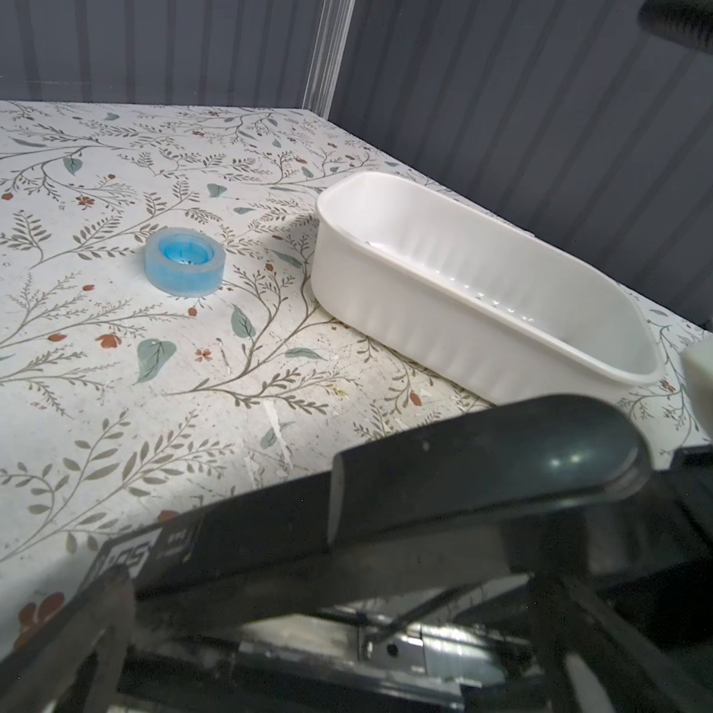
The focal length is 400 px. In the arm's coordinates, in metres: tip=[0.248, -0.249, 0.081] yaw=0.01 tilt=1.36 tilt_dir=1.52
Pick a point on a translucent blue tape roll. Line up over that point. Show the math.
Translucent blue tape roll: at (177, 273)
Where the gripper would land: (327, 588)
Gap right in the image ≈ -0.084 m
Gap up in the image ≈ 0.187 m
Image right, in the arm's axes = (cos(yaw), sin(yaw)) = (cos(0.01), sin(0.01)) = (1.000, 0.010)
Image up, in the arm's axes = (-sin(yaw), cos(yaw)) = (-0.010, 1.000)
Move = gap right * image right + gap up * image up = -0.084 * (1.000, 0.010) + 0.187 * (-0.010, 1.000) = (-0.086, 0.186) m
New position = tip + move = (0.248, -0.249) + (-0.086, 0.186) = (0.162, -0.063) m
Length of the move = sqrt((-0.086)^2 + 0.186^2) = 0.205 m
Lined up already (within 0.02 m)? 0.205 >= 0.02, so no
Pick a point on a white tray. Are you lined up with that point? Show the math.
White tray: at (554, 318)
Where the gripper would land: (327, 588)
Gap right in the image ≈ 0.229 m
Gap up in the image ≈ 0.262 m
Image right, in the arm's axes = (cos(yaw), sin(yaw)) = (cos(0.01), sin(0.01)) = (1.000, 0.010)
Image up, in the arm's axes = (-sin(yaw), cos(yaw)) = (-0.010, 1.000)
Move = gap right * image right + gap up * image up = 0.229 * (1.000, 0.010) + 0.262 * (-0.010, 1.000) = (0.226, 0.264) m
New position = tip + move = (0.248, -0.249) + (0.226, 0.264) = (0.474, 0.015) m
Length of the move = sqrt(0.226^2 + 0.264^2) = 0.348 m
Lined up (within 0.02 m)? 0.348 >= 0.02, so no
